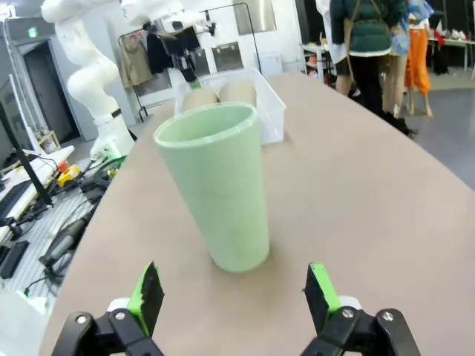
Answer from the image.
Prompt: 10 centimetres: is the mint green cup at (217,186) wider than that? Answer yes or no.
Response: No

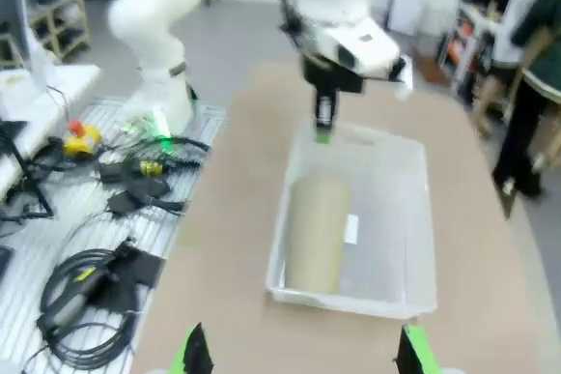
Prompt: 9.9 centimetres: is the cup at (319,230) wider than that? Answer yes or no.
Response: No

